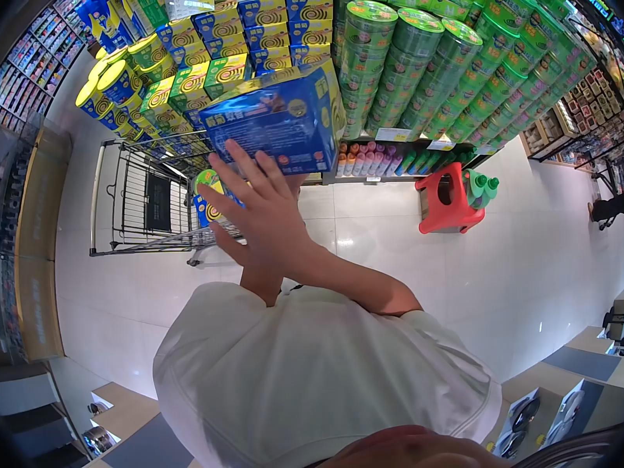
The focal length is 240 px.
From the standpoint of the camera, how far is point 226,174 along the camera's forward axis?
0.251m

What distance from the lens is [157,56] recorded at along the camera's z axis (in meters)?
0.508

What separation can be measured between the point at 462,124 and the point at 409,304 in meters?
0.910

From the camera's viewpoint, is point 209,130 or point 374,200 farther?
point 374,200

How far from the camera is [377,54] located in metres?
0.511

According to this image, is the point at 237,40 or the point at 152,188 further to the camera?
the point at 152,188

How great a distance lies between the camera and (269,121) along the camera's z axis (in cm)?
21.7

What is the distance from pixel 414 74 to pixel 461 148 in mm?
885

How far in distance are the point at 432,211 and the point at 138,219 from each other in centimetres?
154.7

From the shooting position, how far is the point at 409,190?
1.610m

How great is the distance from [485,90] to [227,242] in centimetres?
97.8

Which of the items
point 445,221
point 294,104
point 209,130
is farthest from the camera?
point 445,221

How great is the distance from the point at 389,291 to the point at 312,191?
4.141 feet

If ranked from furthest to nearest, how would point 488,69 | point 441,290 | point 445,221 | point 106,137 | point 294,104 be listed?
point 441,290, point 445,221, point 106,137, point 488,69, point 294,104

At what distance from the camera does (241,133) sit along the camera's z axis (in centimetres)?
23.5

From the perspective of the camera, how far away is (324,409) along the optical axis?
0.583ft

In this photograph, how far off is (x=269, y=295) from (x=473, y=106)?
997 millimetres

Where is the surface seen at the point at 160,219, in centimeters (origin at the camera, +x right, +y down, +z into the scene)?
(-66.9, -5.6, 90.8)

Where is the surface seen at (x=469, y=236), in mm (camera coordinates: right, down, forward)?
(1165, 29, 1506)

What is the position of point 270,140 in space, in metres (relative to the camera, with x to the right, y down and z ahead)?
(-0.043, -0.097, 0.233)

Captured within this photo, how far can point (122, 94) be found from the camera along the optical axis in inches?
20.66

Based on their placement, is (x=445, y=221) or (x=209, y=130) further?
(x=445, y=221)

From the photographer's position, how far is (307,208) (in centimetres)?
152.0
